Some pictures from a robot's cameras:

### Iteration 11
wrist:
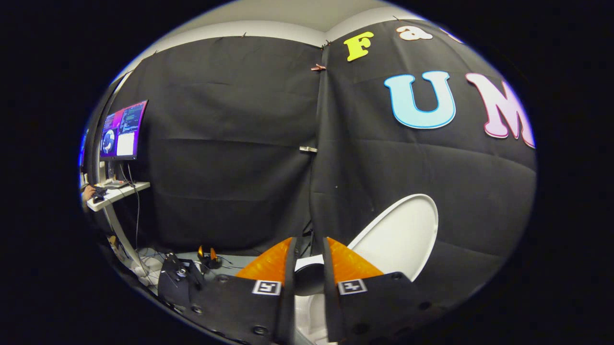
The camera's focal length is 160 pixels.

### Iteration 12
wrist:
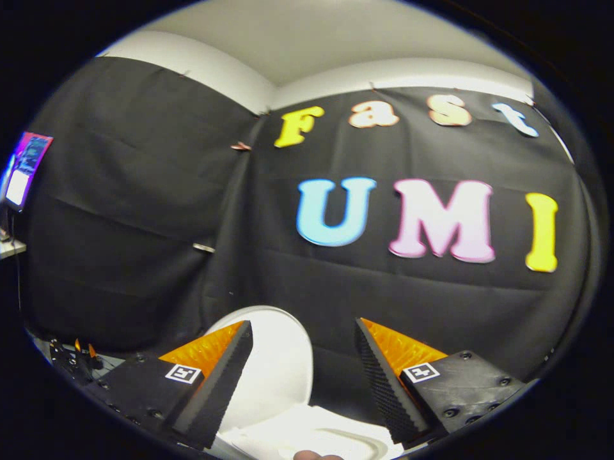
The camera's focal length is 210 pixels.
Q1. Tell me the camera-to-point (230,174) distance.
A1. 112.8 cm

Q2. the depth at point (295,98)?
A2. 139.7 cm

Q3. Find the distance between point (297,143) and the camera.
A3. 112.9 cm

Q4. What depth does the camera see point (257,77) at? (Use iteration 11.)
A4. 67.4 cm

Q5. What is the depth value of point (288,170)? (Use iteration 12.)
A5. 107.8 cm

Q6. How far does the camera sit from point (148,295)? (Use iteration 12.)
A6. 80.8 cm

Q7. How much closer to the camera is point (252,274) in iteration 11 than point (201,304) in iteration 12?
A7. 95.9 cm

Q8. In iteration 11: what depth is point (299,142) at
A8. 93.5 cm

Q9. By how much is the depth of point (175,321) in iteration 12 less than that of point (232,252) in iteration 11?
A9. 18.9 cm

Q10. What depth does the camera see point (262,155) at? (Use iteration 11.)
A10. 85.7 cm

